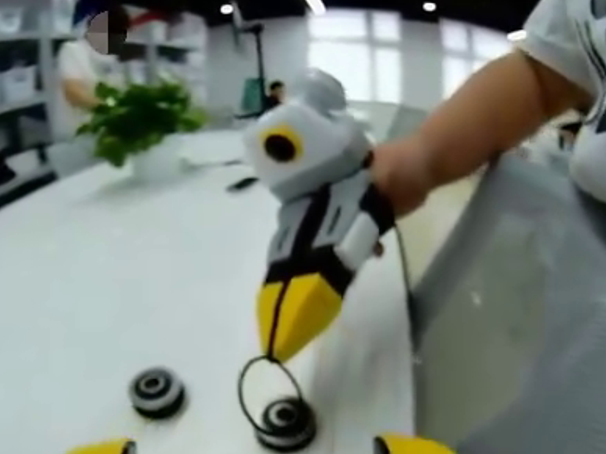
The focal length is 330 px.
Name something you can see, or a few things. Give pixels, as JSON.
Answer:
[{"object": "thin black rubber ring", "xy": [241, 379]}]

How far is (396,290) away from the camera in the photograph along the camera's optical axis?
14.49 inches

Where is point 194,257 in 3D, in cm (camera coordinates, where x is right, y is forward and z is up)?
(-14.6, 43.4, -4.0)

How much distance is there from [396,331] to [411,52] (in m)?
5.003

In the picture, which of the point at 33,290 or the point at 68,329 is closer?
the point at 68,329

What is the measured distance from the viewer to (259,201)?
0.657 metres

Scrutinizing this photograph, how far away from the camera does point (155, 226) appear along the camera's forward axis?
1.783ft

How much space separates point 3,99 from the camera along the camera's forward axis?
4.591 ft

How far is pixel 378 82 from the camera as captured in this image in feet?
14.559

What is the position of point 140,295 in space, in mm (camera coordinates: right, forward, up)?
(-188, 347, -75)

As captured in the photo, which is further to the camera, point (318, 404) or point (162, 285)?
point (162, 285)

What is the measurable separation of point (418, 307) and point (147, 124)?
73.2 centimetres

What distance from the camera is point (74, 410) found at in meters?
0.188

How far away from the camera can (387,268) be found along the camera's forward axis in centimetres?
41.5

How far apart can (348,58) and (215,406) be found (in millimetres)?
4993

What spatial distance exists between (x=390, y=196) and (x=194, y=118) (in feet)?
2.267

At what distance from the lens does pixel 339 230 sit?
0.195m

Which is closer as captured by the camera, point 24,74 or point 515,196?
point 515,196
